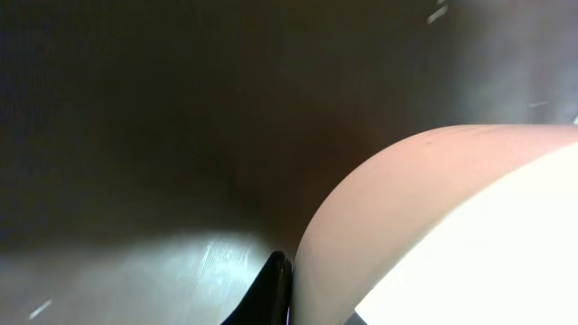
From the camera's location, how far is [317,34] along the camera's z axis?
0.093m

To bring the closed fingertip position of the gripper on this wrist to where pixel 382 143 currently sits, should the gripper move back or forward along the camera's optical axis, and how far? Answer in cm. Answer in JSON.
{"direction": "forward", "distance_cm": 2.0}

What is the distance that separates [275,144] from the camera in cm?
10.1

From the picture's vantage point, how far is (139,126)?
3.35 inches

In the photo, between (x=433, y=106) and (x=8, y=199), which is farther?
(x=433, y=106)

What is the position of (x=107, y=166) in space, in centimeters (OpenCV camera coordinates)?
(-5.4, 0.1, 8.6)

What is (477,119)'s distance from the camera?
128mm

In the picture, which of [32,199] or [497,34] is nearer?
[32,199]

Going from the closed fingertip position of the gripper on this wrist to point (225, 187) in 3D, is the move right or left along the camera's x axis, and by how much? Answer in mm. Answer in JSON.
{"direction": "left", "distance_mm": 21}

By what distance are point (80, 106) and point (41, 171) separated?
0.072ft

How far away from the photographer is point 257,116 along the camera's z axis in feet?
0.314

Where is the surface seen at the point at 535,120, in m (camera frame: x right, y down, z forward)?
(0.118, -0.020, 0.140)

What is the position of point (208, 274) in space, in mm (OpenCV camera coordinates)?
(-31, 42, 109)

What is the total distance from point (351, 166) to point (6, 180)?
0.107 metres

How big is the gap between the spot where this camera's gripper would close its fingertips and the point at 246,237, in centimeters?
2.2

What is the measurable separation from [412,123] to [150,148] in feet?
0.315

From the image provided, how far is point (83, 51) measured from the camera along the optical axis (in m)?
0.075

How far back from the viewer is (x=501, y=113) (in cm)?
13.2

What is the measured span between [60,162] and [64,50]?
0.101 ft

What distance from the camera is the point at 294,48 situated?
9.2 cm

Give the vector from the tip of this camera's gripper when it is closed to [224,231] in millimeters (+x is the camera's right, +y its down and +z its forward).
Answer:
(-23, -9, 10)

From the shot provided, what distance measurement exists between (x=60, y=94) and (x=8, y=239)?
1.81 inches

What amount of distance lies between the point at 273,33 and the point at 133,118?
0.048 m

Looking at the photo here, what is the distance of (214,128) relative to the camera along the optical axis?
92 mm
